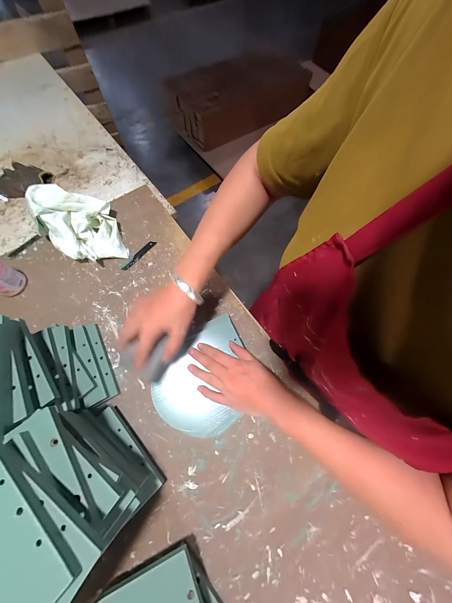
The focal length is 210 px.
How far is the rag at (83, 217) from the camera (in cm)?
44.6
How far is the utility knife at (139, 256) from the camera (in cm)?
48.1
